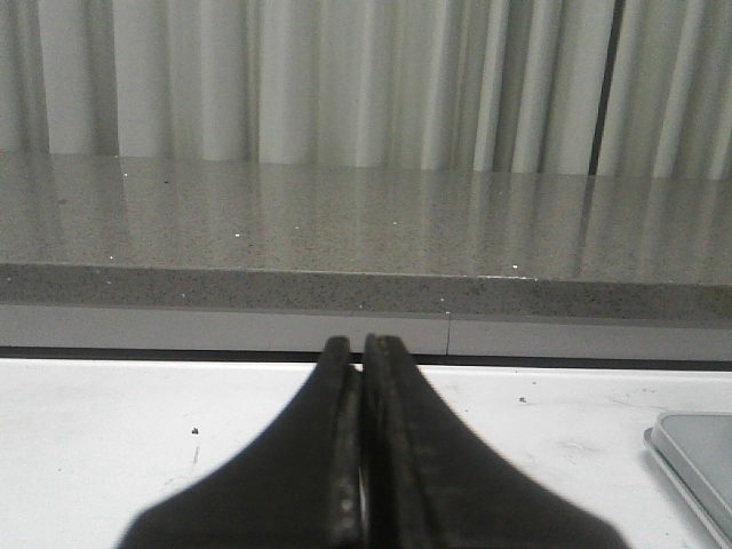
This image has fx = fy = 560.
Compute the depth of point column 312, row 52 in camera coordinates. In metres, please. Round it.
1.07m
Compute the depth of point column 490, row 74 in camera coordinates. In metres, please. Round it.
1.08m
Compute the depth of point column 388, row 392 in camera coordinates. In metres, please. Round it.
0.09m
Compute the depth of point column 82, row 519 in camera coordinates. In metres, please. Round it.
0.35m
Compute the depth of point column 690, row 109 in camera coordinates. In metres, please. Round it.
1.13m
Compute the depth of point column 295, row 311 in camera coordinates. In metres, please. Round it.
0.54m
